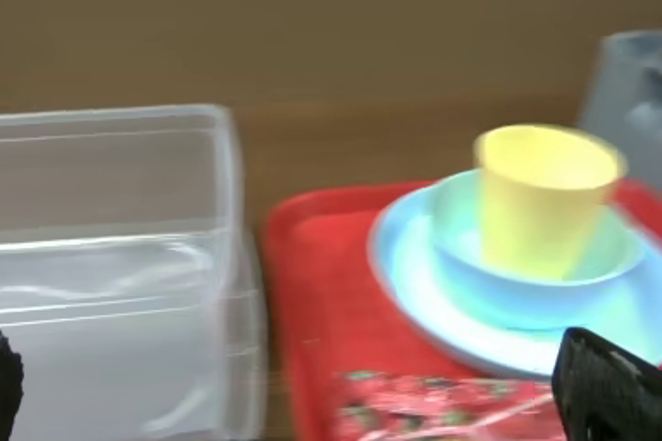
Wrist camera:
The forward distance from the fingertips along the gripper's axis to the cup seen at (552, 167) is 23 centimeters.
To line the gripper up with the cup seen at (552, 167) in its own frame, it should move 16 centimeters right and 8 centimeters down.
